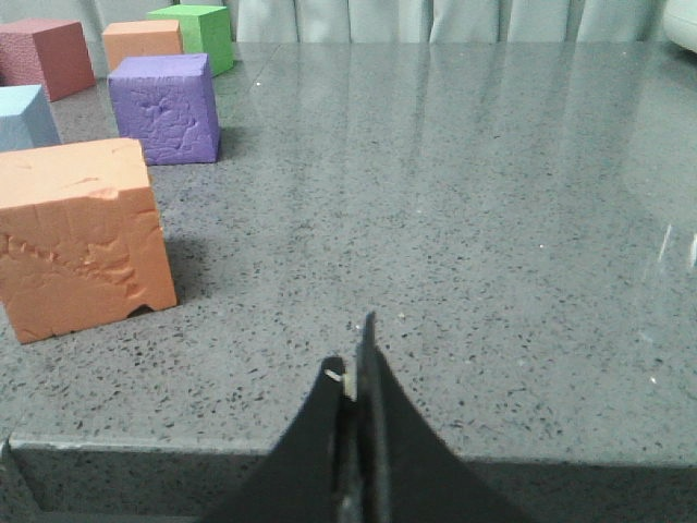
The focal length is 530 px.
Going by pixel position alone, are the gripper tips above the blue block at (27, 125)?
no

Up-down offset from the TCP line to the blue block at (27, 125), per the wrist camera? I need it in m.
0.031 metres up

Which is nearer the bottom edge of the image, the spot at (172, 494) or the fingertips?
the spot at (172, 494)

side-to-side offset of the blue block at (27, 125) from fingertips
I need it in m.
0.176 metres left

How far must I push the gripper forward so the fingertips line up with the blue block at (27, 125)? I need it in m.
0.198 metres

